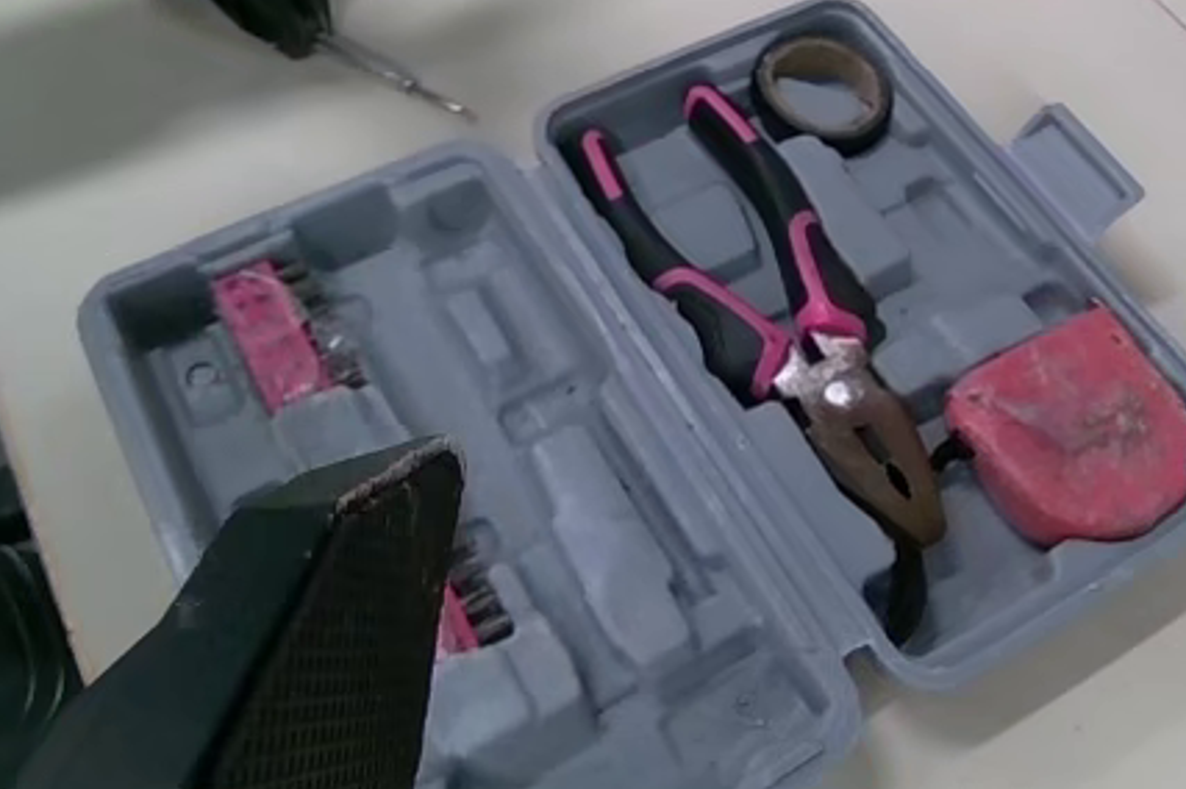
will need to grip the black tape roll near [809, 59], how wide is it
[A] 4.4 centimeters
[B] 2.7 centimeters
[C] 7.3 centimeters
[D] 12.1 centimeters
[A] 4.4 centimeters
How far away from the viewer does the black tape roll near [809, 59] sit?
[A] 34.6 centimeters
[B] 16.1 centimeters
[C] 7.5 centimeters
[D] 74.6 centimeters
[A] 34.6 centimeters
